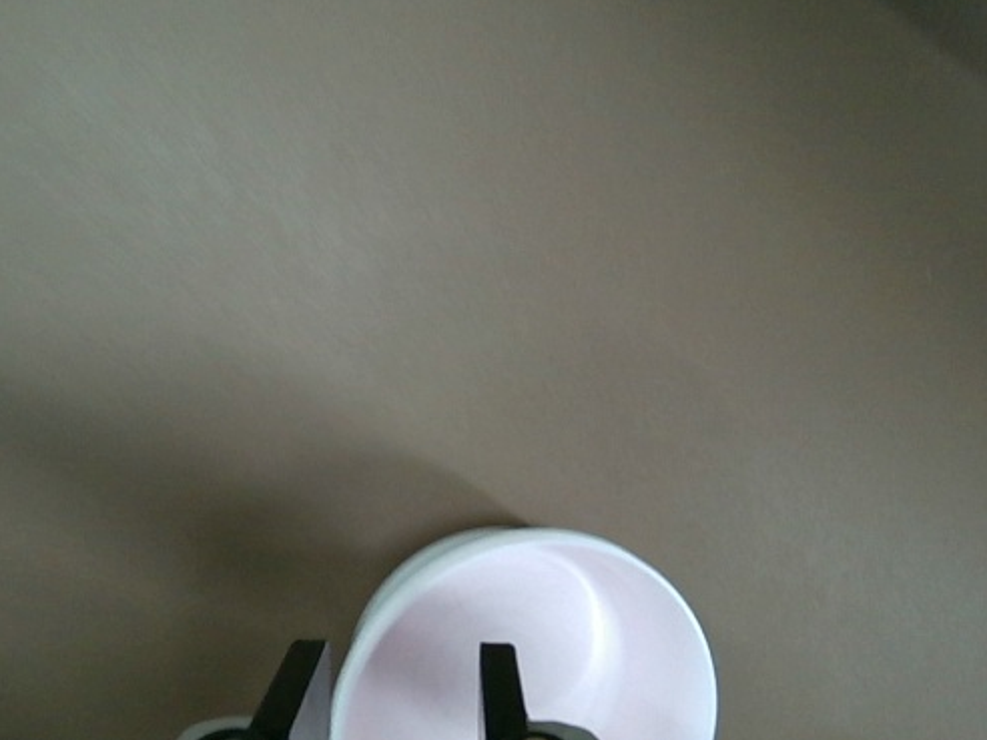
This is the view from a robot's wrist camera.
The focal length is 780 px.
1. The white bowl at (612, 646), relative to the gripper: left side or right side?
right
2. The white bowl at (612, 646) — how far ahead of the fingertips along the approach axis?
8.8 cm
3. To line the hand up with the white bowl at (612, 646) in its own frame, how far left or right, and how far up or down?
right by 6.3 cm, down by 2.9 cm
